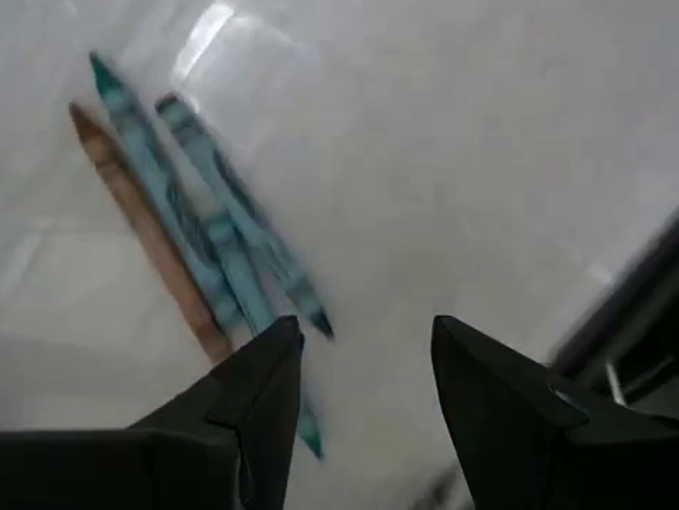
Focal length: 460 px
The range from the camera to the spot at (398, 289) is 0.143m.
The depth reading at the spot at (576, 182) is 0.140m.
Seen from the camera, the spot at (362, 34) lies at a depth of 0.127m.
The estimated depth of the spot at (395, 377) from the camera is 0.149m.
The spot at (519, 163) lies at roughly 0.138m from the camera.
